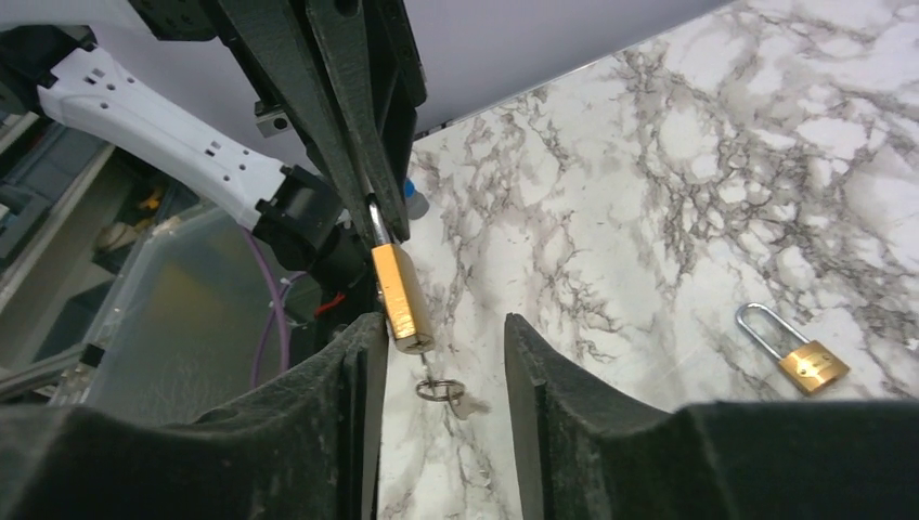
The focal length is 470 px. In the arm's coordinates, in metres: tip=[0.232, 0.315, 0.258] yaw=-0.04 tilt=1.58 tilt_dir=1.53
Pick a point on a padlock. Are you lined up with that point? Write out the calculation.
Padlock: at (812, 365)
Where the gripper would land, going straight down: (593, 505)
Gap right in the image ~ 0.158 m
Gap up in the image ~ 0.064 m
Image right, in the arm's axes = (cos(yaw), sin(yaw)) = (cos(-0.04), sin(-0.04)) = (0.999, -0.040)
Image up, in the arm's axes = (-sin(yaw), cos(yaw)) = (0.040, 0.999)
Move = gap right * image right + gap up * image up = 0.158 * (0.999, -0.040) + 0.064 * (0.040, 0.999) = (0.160, 0.058) m
New position = tip + move = (0.232, 0.315) + (0.160, 0.058) = (0.392, 0.373) m
Distance to move = sqrt(0.160**2 + 0.058**2) = 0.170 m
Lined up (within 0.02 m)? 0.170 >= 0.02, so no
